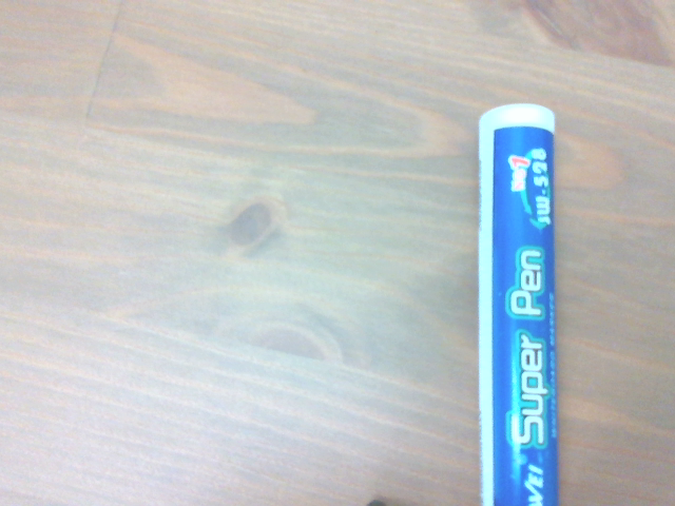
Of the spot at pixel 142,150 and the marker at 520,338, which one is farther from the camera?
the spot at pixel 142,150

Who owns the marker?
Can't tell from the photo.

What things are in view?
A blue and white marker labelled "Super Pen" is on a wooden surface, with a small dark object at the bottom edge.

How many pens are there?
There is one pen.

